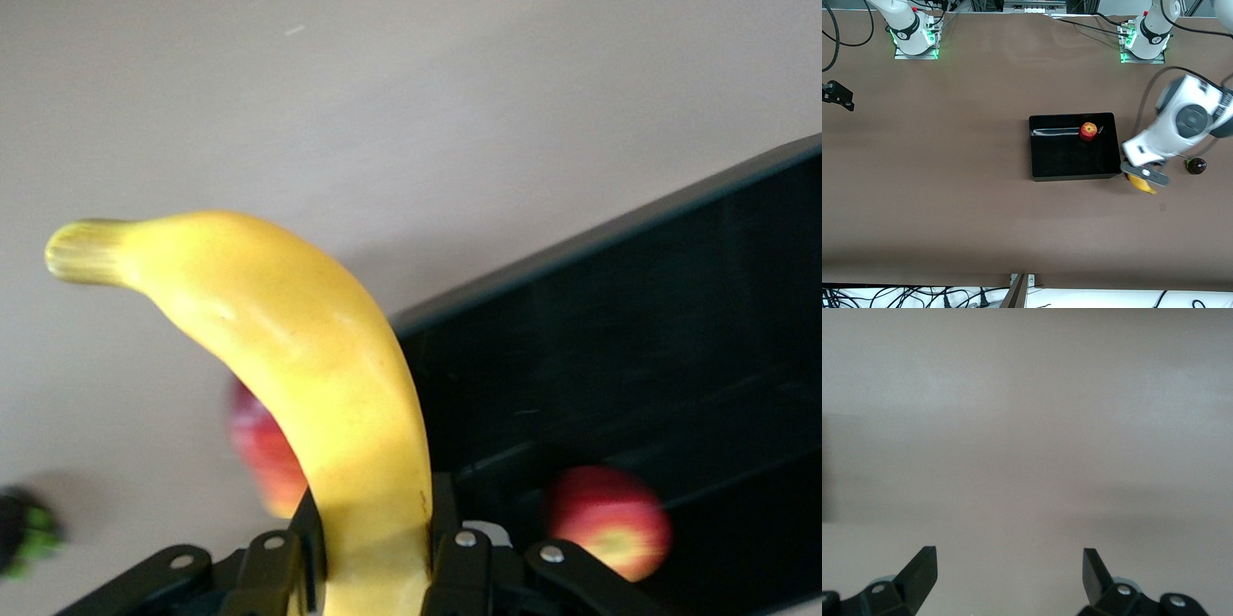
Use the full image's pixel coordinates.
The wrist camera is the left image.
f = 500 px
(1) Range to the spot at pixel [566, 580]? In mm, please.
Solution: About 100 mm.
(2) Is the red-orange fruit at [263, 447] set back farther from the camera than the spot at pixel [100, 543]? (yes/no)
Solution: No
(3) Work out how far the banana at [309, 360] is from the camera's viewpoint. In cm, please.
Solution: Looks like 11.6 cm.
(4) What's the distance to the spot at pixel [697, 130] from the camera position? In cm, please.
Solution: About 31.5 cm.
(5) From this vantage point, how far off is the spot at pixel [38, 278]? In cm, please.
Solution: Somewhere near 33.8 cm.
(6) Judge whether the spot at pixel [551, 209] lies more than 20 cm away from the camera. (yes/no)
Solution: Yes
